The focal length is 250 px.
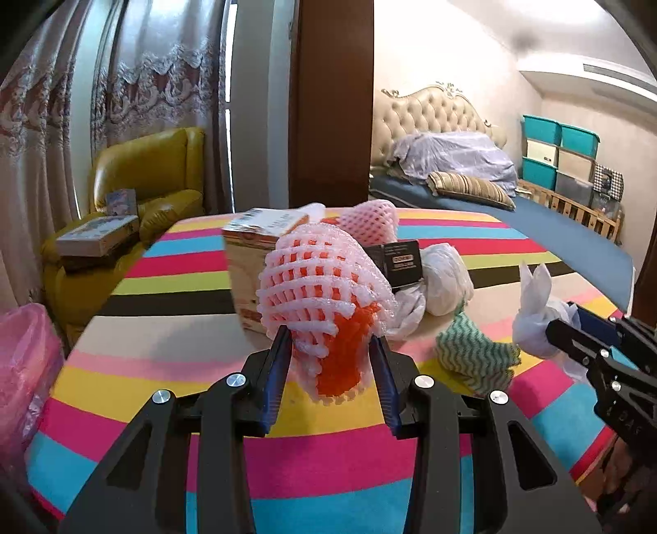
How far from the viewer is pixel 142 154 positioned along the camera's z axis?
106.7 cm

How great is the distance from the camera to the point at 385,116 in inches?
69.53

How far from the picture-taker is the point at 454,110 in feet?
6.207

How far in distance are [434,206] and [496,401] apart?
143.5 centimetres

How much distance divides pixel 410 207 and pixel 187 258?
1.454 metres

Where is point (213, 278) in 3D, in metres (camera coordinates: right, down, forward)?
(-0.148, 0.009, 0.294)

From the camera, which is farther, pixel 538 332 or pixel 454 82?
pixel 454 82

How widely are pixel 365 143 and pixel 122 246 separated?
108.3 cm

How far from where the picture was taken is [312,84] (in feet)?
2.026

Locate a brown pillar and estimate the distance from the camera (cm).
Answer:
(333, 103), 66.9 cm

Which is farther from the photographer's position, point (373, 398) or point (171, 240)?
point (171, 240)

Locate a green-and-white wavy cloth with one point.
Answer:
(472,353)

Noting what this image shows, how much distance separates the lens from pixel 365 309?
111mm

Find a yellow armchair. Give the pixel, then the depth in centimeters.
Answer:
(156, 164), 112.2 centimeters

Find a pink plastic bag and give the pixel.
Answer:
[25, 362]

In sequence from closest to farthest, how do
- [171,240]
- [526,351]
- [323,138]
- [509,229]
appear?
[526,351], [171,240], [509,229], [323,138]

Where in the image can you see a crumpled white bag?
(446, 284)

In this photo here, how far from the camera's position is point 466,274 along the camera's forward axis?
243mm

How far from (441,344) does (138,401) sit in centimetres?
24.5

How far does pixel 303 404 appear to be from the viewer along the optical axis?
158 mm

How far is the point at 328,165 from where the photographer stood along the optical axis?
0.767 metres

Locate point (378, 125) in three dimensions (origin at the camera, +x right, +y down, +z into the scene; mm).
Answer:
(388, -1182, 1783)

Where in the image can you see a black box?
[400,259]
